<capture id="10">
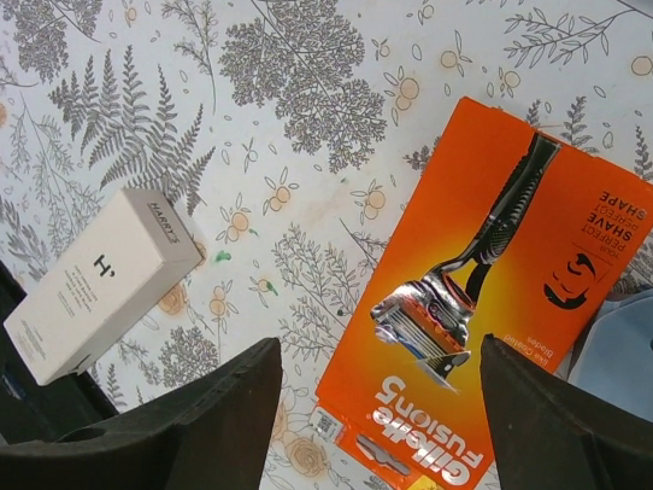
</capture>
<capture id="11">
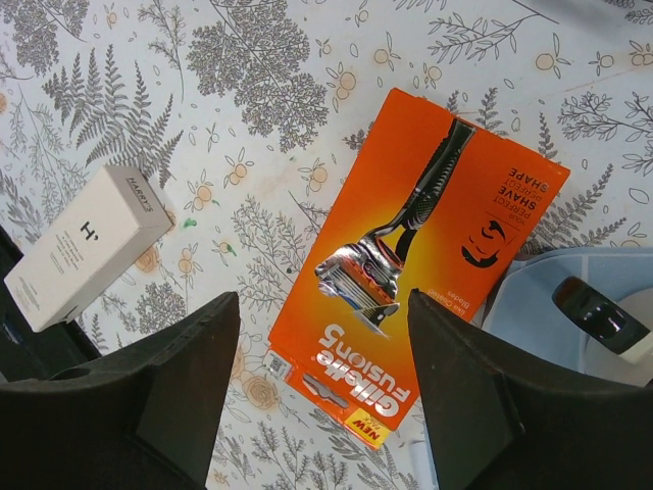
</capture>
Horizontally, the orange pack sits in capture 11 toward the right.
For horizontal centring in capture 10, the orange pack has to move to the left.
